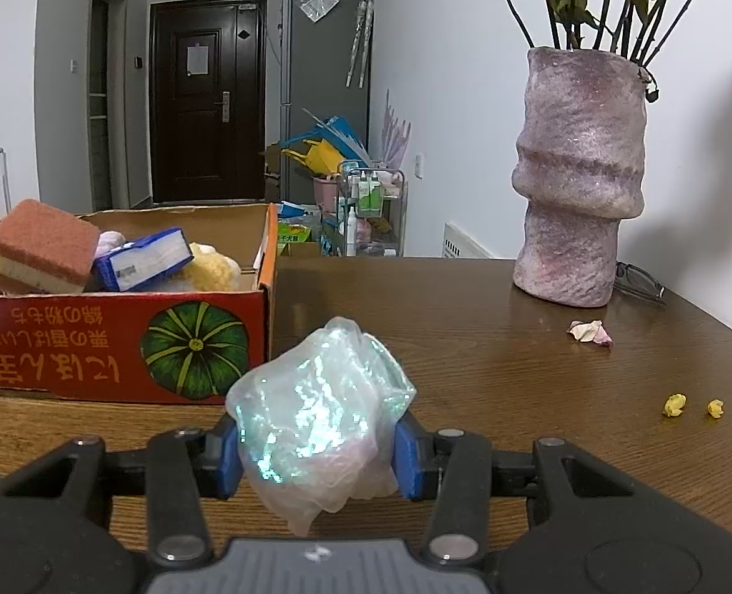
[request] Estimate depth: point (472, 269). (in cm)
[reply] Around 51.4 centimetres.
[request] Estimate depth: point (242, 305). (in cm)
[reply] Around 22.7 centimetres.
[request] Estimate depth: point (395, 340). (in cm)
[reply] Around 34.4 centimetres.
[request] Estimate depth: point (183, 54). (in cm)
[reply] Around 394.2 centimetres.
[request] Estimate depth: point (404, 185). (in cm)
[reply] Around 195.7 centimetres.
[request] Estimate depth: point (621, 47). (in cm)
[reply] Around 34.3 centimetres.
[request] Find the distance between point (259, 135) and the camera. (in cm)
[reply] Around 442.7 centimetres.
